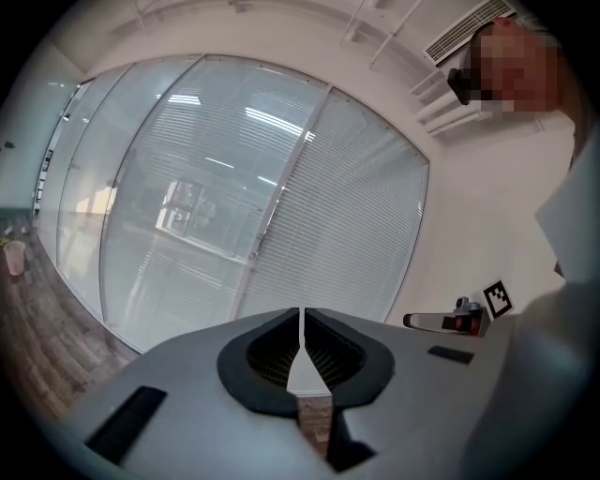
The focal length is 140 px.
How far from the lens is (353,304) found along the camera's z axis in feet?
2.973

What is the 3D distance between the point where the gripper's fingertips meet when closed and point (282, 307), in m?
0.774

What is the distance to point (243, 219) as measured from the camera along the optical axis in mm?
715

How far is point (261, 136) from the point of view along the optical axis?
70.3cm

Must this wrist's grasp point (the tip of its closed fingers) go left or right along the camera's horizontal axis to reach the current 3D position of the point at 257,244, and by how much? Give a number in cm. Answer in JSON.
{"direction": "left", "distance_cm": 23.7}

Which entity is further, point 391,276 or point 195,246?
point 391,276

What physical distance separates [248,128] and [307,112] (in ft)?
1.295

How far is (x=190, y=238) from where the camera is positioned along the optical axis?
65.5 centimetres

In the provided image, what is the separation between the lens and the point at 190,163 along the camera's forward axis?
0.626m

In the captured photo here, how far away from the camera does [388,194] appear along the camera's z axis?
0.909 meters

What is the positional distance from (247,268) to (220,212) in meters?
0.332

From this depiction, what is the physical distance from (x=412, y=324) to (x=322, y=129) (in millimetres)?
1042

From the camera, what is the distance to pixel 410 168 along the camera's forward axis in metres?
0.950

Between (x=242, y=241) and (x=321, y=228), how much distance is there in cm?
44.6

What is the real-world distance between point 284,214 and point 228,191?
330 millimetres

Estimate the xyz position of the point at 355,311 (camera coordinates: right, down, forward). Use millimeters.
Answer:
(397, 522, 917)

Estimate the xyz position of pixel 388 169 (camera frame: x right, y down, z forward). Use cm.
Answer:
(66.0, -52.8, 89.9)

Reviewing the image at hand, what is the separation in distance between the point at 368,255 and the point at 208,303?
1.044 meters

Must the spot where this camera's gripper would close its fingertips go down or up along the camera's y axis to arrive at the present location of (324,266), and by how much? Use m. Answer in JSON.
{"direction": "down", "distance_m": 0.111}

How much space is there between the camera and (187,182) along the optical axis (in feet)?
2.070

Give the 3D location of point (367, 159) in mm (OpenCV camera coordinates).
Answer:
(462, -554, 855)

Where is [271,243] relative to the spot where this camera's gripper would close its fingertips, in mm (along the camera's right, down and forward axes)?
(-166, -32, 649)

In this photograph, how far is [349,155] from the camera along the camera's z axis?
0.826 meters

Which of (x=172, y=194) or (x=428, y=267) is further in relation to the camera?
(x=428, y=267)

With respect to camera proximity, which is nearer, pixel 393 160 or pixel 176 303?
pixel 176 303
